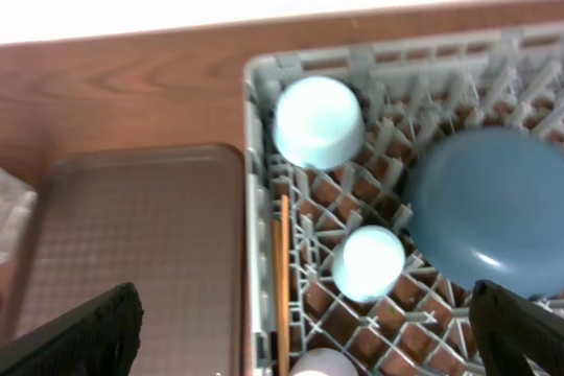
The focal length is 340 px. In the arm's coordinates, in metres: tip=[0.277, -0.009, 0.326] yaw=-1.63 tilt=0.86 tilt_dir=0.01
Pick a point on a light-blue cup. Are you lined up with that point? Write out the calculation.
Light-blue cup: at (506, 226)
Spot straight below the gripper: (320, 334)
Gap right in the image ≈ 0.182 m
Gap up in the image ≈ 0.094 m
Image right, in the arm's axes = (cos(yaw), sin(yaw)) = (cos(-1.63), sin(-1.63)) = (-0.059, -0.998)
Image up, in the arm's axes = (-sin(yaw), cos(yaw)) = (0.998, -0.059)
Move = gap right × image right + gap up × image up = 0.182 × (-0.059, -0.998) + 0.094 × (0.998, -0.059) = (0.083, -0.187) m
New position = tip + move = (0.277, -0.009) + (0.083, -0.187) = (0.360, -0.196) m
Distance to move = √(0.083² + (-0.187)²) = 0.205 m
Lined up (within 0.02 m)? 0.205 ≥ 0.02, so no
